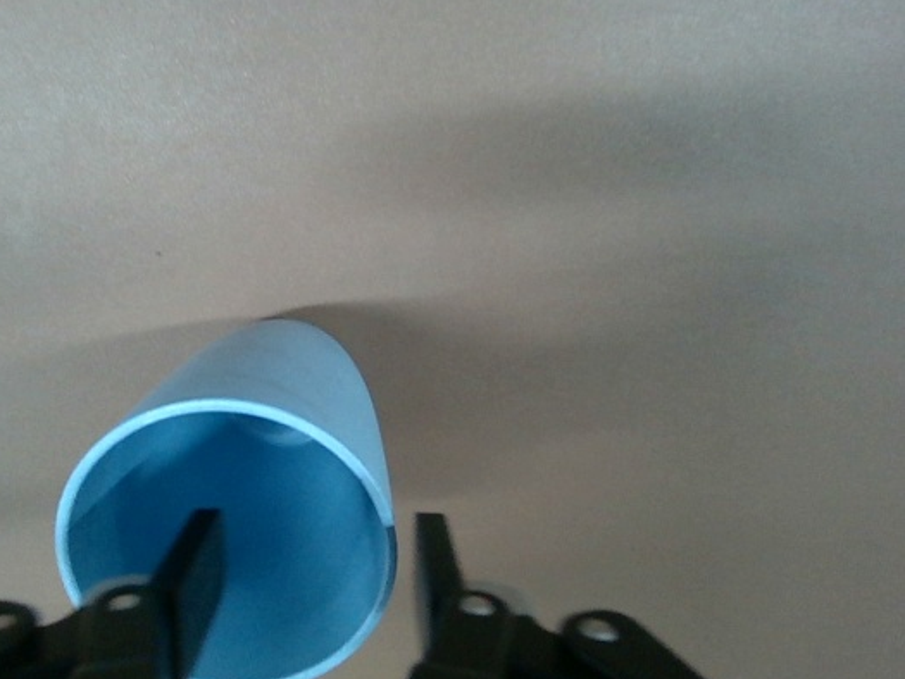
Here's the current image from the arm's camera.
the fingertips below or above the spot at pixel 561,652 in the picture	above
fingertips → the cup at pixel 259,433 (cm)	10.0
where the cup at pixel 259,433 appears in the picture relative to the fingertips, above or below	above
